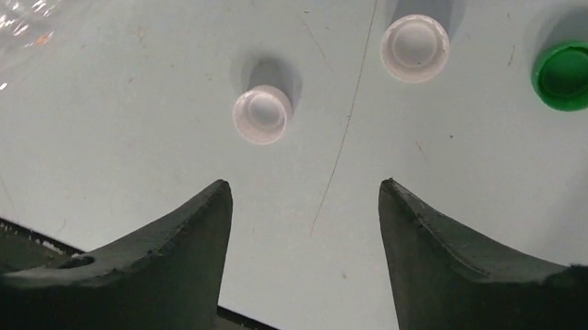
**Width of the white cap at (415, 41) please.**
roughly 3.1 centimetres

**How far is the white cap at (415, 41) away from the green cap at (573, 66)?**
roughly 7.0 centimetres

